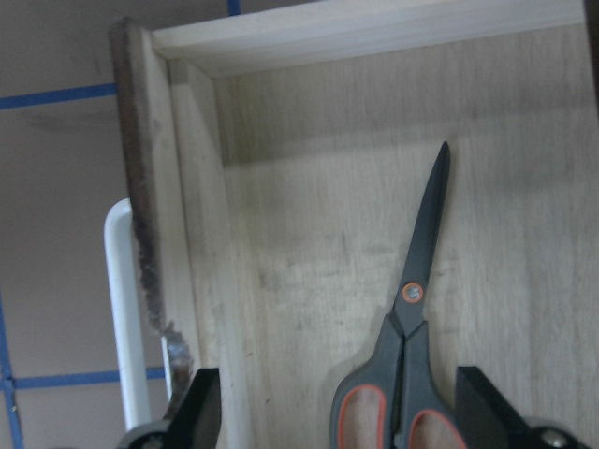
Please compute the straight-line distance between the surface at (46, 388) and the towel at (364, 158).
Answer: not in view
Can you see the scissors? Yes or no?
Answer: yes
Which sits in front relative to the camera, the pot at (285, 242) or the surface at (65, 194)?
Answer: no pot in this image
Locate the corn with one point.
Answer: not found
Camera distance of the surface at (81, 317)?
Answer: 0.372 m
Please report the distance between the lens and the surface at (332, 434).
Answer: 0.246 m
